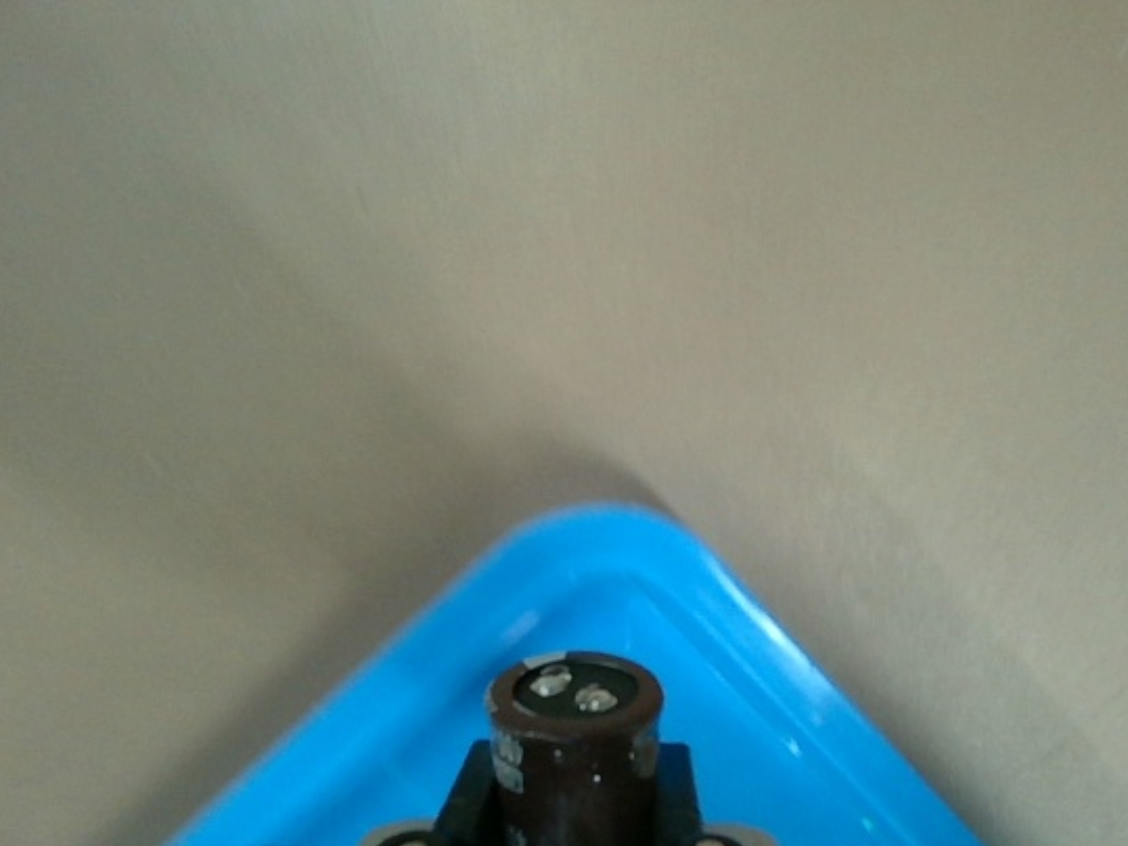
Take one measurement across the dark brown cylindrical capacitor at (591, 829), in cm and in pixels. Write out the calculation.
Actual size ~ 2.4 cm
Opposite edges: (507, 829), (651, 829)
Size in the image = 651 - 507 = 144 px
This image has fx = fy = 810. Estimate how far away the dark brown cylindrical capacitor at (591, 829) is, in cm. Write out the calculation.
Depth = focal length * actual size / size in the image = 810 * 2.4 / 144 = 13.5 cm
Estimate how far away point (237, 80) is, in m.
0.194
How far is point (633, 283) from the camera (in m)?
0.206
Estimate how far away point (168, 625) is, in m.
0.223
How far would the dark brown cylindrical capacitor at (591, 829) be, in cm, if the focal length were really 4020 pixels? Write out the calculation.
Depth = focal length * actual size / size in the image = 4020 * 2.4 / 144 = 67.0 cm
